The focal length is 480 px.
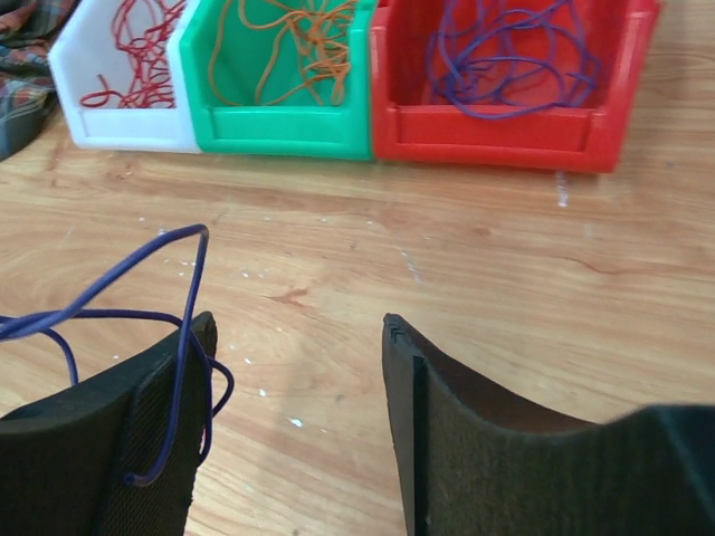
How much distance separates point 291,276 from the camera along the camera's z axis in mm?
285

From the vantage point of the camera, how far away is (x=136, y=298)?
310 mm

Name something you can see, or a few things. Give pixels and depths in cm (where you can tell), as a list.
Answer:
- purple cable [78,307]
- red bin [511,139]: 23.9 cm
- white bin [130,125]: 32.5 cm
- green bin [280,133]: 28.3 cm

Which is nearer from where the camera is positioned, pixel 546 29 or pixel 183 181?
pixel 546 29

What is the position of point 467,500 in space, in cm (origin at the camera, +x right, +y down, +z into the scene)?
(1.6, 3.3, 7.0)

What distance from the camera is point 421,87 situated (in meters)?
0.30

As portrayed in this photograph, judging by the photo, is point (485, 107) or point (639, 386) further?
point (485, 107)

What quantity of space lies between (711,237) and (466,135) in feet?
0.40

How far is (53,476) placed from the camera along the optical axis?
0.181 feet

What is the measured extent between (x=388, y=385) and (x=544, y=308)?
0.13m

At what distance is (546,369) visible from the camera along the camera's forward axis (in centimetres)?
22.8

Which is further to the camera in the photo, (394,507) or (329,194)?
(329,194)

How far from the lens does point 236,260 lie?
11.84 inches

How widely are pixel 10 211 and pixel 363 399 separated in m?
0.35

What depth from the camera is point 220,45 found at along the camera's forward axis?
0.982ft

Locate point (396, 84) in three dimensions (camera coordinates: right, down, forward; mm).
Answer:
(20, -98, 257)

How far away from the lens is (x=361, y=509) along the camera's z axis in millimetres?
223

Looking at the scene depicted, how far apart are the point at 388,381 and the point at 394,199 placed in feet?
0.55
